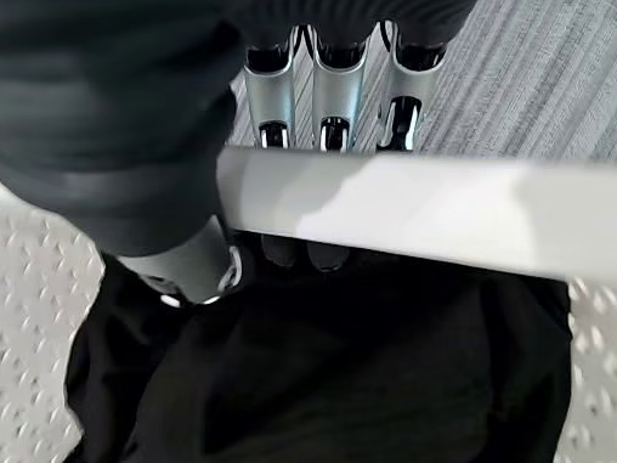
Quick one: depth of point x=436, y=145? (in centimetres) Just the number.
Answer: 60.2
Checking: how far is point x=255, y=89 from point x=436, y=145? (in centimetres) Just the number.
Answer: 52.4
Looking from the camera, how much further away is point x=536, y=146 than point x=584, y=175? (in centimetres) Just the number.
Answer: 49.2
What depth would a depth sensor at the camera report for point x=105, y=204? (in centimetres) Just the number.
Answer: 5.7
